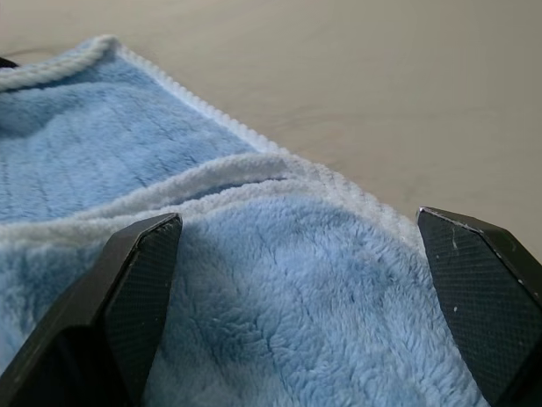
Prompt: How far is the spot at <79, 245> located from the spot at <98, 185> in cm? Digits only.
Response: 4.9

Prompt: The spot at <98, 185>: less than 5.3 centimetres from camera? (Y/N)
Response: N

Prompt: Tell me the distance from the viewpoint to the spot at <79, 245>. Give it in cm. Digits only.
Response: 8.2

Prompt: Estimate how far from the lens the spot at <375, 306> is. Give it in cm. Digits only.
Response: 9.1

